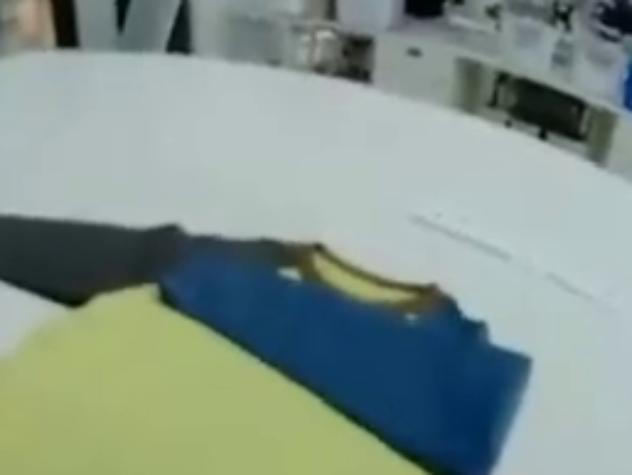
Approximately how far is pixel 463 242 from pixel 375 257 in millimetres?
129

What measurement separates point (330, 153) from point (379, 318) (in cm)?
39.8

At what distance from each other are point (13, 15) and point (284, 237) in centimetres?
651.4

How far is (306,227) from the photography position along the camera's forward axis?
56.3 centimetres

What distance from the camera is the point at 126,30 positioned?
1.702m

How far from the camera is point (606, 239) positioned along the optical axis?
27.08 inches

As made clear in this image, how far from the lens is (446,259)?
0.548 m

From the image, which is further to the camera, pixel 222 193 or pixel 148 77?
pixel 148 77

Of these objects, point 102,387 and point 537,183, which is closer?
point 102,387

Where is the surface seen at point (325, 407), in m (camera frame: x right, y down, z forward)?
(0.009, 0.113, 0.340)

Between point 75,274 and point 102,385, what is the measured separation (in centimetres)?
15.1

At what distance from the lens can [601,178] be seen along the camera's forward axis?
95.1 cm

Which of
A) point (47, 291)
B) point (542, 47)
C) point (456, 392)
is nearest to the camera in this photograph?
point (456, 392)

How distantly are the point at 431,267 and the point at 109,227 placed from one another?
33.5 cm

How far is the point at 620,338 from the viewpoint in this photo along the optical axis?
48.1cm

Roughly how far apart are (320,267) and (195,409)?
204 millimetres

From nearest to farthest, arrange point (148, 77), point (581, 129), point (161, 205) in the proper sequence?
point (161, 205) → point (148, 77) → point (581, 129)

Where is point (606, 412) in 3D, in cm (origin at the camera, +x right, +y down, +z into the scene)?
(25.7, 12.5, 38.1)

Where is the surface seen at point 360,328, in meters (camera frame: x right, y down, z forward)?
(0.036, 0.071, 0.415)

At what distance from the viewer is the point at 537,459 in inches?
12.91

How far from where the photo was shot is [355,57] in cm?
319.9

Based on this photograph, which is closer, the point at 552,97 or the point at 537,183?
the point at 537,183

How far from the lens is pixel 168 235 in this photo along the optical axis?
1.668 ft
